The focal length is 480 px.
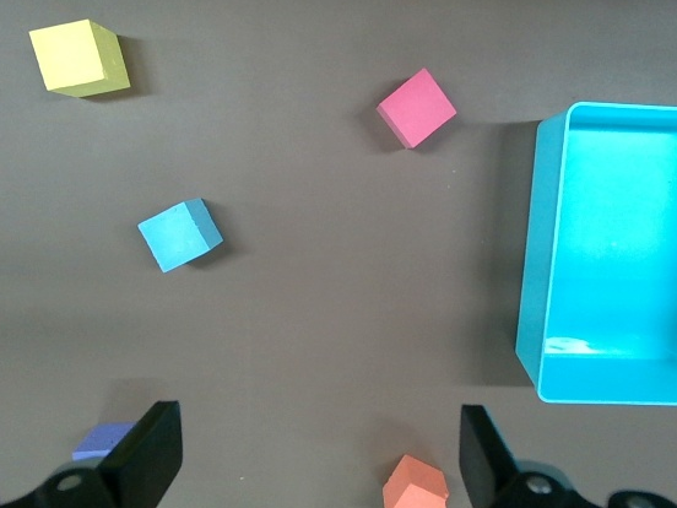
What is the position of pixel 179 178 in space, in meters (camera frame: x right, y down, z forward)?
(-0.190, -0.091, 0.574)

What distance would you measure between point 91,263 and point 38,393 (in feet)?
0.637

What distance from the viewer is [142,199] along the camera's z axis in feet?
1.901

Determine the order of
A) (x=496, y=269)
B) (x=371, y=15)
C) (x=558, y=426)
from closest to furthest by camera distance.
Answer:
(x=371, y=15) < (x=496, y=269) < (x=558, y=426)

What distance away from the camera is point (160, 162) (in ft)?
1.870

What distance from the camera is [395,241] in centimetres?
58.3

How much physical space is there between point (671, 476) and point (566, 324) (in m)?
0.279

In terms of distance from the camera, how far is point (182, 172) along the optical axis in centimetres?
57.2

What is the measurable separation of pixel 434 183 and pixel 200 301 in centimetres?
32.5

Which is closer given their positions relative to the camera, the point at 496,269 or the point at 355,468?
the point at 496,269

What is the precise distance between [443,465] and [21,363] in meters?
0.571

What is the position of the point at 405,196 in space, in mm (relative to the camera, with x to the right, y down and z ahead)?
(81, -69, 572)

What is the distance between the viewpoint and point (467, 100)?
1.794 ft

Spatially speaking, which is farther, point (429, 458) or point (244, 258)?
point (429, 458)

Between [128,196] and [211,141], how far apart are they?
0.123m

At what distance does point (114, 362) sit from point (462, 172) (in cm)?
50.2

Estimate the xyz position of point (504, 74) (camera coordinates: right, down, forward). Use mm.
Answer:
(194, -210, 540)

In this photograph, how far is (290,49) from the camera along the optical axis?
21.28 inches

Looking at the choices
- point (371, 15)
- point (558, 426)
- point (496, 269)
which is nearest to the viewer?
point (371, 15)

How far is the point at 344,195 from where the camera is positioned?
0.573 metres

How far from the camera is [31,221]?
58.8cm

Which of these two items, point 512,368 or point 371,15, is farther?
point 512,368

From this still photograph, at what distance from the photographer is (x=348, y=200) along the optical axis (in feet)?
1.884
